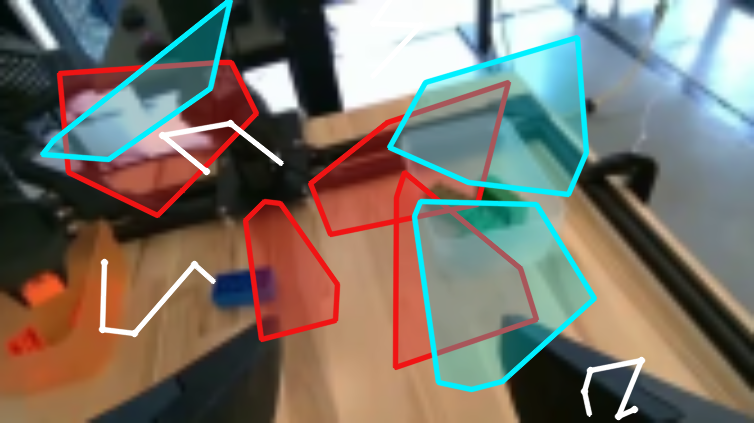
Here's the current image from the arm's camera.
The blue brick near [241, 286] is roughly 0.037 metres across.
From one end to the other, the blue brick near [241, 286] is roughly 0.071 metres.
